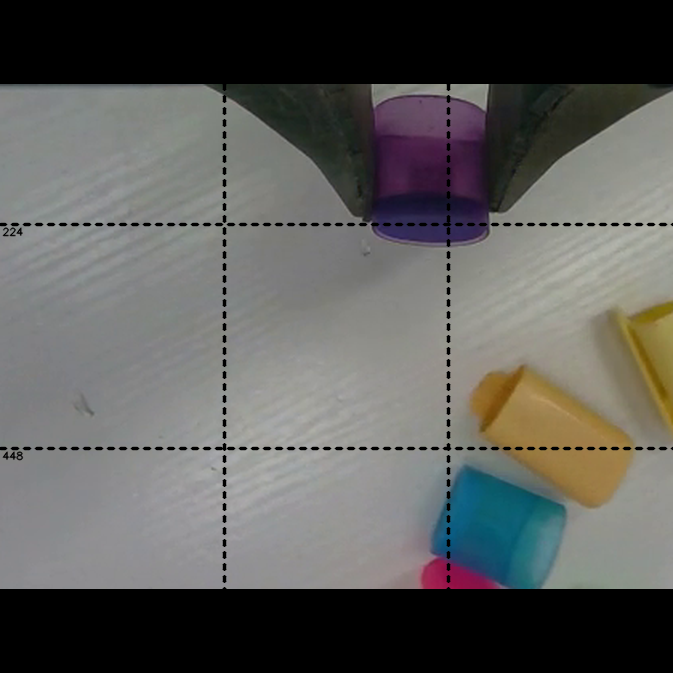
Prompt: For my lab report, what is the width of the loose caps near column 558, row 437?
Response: 0.9in.

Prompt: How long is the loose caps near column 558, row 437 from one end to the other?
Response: 1.8in.

